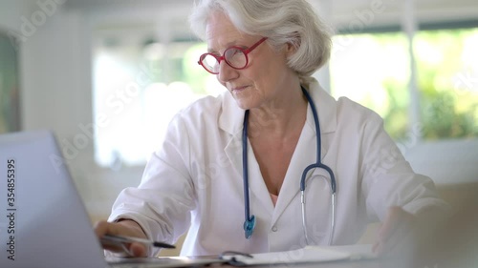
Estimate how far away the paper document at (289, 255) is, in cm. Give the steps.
Opposite edges: (222, 258), (372, 251)
Actual span: about 26.9 cm
Span in pixels = sqrt((372 - 222)^2 + (258 - 251)^2) = 150 px
Focal length: about 610 px
Depth = focal length * actual span / span in pixels = 610 * 26.9 / 150 = 109.4 cm
